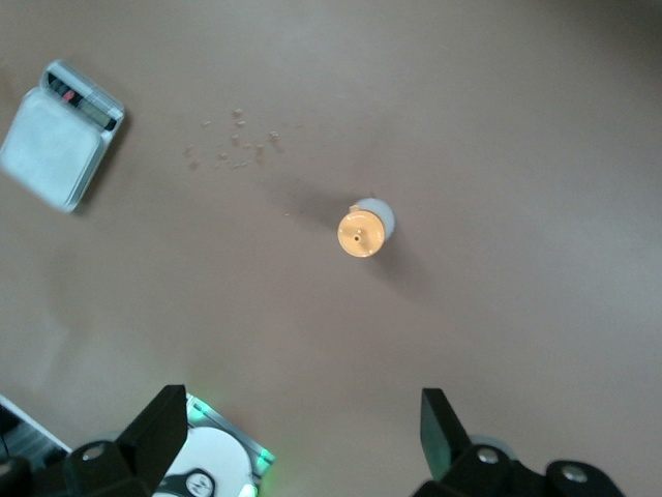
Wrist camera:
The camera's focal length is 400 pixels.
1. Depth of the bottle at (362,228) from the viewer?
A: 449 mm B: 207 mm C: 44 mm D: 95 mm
A
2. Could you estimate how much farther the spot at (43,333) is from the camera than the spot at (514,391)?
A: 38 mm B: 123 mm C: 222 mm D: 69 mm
B
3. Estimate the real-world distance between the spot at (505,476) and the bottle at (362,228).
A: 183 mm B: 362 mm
B
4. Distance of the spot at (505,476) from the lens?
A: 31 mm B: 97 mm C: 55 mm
B
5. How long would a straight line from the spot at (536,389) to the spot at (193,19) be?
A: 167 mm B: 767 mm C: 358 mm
B
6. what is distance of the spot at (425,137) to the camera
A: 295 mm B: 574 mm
B
